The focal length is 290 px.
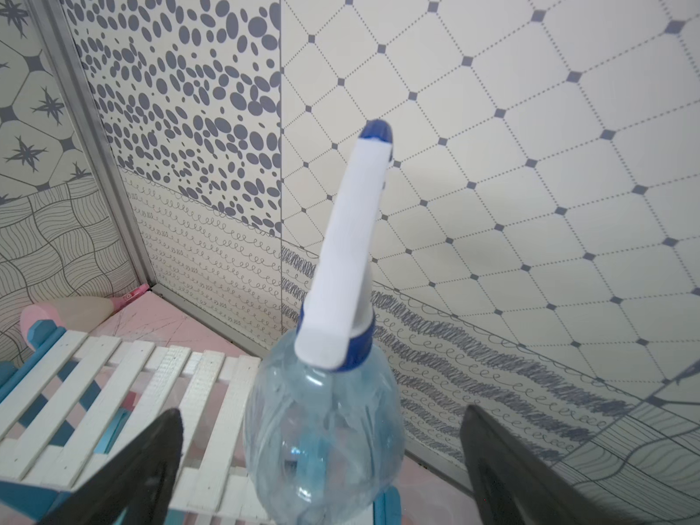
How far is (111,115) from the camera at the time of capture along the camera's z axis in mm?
441

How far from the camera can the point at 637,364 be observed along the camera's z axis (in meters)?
0.29

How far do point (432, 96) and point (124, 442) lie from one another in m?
0.33

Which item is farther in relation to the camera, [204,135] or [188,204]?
[188,204]

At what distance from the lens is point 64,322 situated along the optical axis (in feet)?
1.54

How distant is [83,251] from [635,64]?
0.78 meters

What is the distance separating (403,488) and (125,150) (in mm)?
679

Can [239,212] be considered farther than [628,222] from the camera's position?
Yes

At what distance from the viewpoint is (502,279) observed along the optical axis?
30.5 cm

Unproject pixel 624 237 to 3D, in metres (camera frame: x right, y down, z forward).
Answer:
(0.207, -0.018, 0.247)

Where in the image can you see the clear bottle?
(329, 363)

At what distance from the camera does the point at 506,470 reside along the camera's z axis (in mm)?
79

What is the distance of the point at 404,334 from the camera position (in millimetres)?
399

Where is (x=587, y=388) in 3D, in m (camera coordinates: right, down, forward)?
(0.236, 0.118, 0.326)

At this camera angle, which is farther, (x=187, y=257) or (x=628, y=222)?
(x=187, y=257)

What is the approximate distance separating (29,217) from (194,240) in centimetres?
26.1

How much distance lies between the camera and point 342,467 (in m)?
0.13

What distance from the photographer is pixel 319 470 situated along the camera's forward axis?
0.13 meters
